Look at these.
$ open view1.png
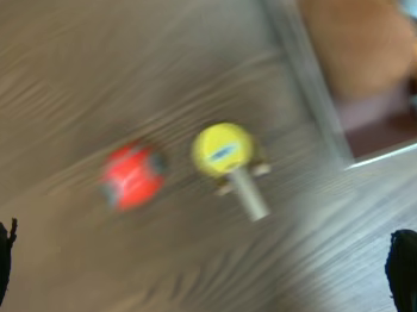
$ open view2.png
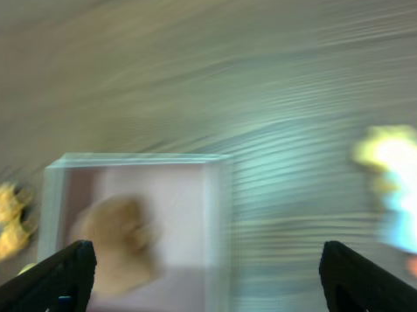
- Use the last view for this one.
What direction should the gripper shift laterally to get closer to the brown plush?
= left
